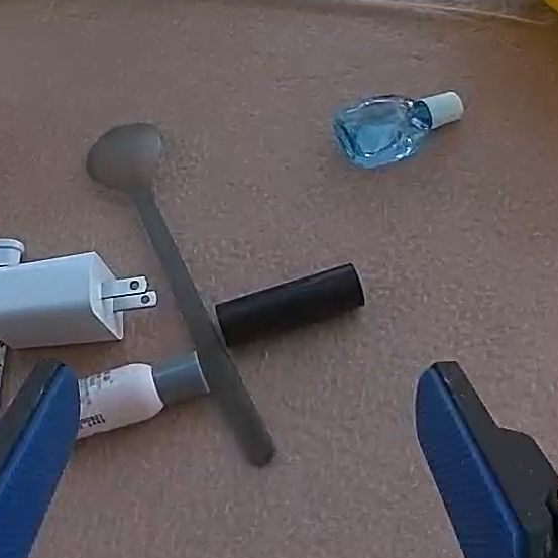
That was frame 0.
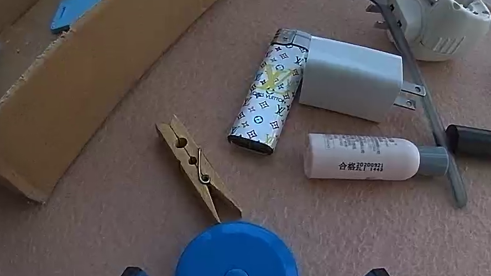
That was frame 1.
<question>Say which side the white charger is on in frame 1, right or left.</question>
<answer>right</answer>
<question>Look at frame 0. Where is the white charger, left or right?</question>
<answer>left</answer>
